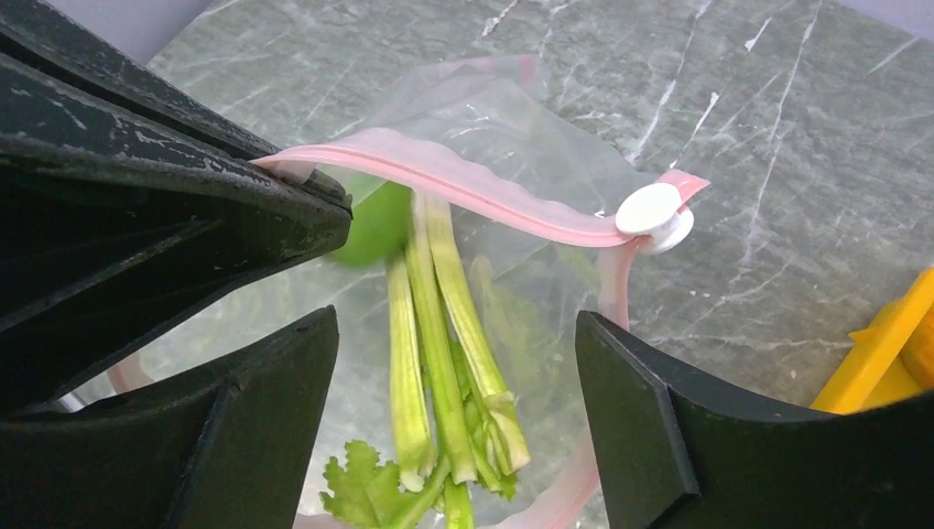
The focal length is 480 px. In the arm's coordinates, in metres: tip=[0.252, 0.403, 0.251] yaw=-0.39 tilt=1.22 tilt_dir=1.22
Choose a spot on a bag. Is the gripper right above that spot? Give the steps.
Bag: pixel (462, 138)
Going straight down, the gripper lands at: (498, 389)
Error right in the picture ≈ -0.031 m
Error up in the picture ≈ 0.223 m
Picture right, in the arm's axes = (cos(yaw), sin(yaw)) = (cos(-0.39), sin(-0.39)) = (0.925, -0.380)
Picture up, in the arm's axes = (-sin(yaw), cos(yaw)) = (0.380, 0.925)
Move = error right × picture right + error up × picture up = -0.031 × (0.925, -0.380) + 0.223 × (0.380, 0.925) = (0.056, 0.218) m
Goal = tip + move = (0.252, 0.403) + (0.056, 0.218) = (0.308, 0.621) m
Distance to move = √(0.056² + 0.218²) = 0.225 m
Lined up (within 0.02 m)? 0.225 ≥ 0.02, so no
